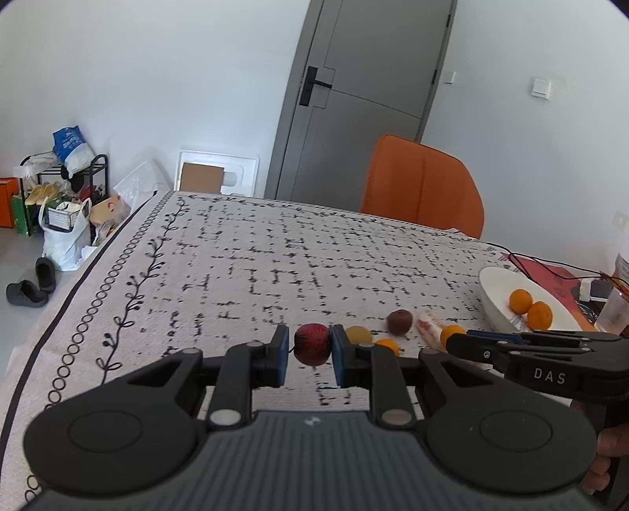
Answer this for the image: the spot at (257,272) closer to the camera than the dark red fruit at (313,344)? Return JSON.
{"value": false}
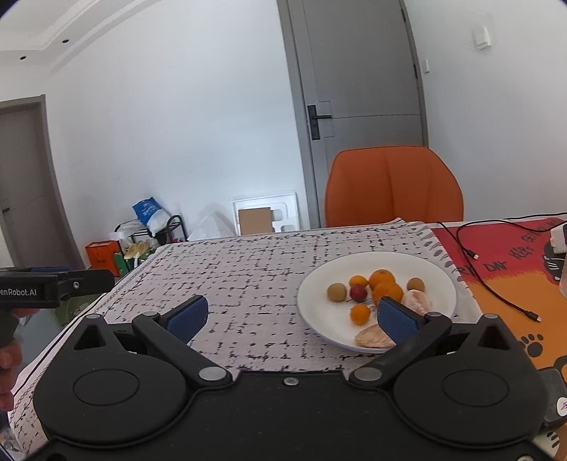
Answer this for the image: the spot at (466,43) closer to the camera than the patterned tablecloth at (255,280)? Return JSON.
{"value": false}
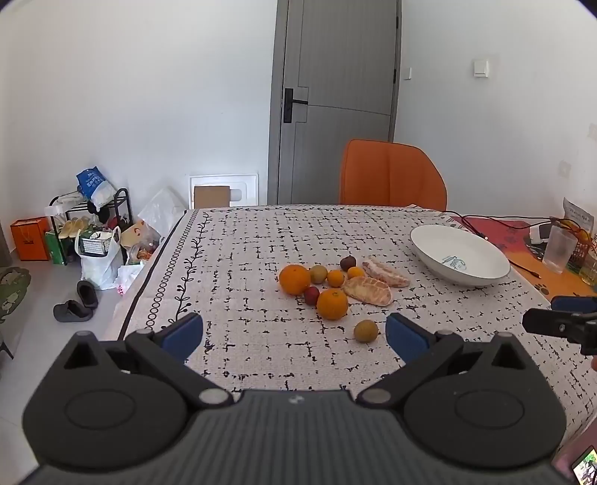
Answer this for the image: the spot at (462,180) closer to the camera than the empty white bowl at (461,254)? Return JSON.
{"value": false}
